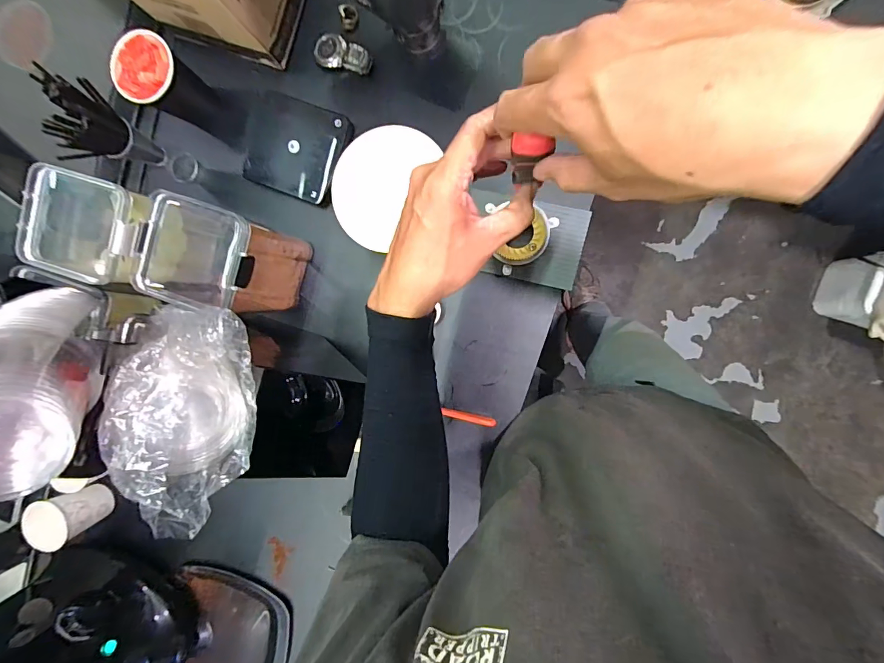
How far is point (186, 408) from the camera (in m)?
0.284
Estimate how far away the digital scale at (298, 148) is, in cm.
54.1
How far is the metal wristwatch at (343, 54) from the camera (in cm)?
51.8
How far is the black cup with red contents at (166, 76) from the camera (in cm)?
51.9
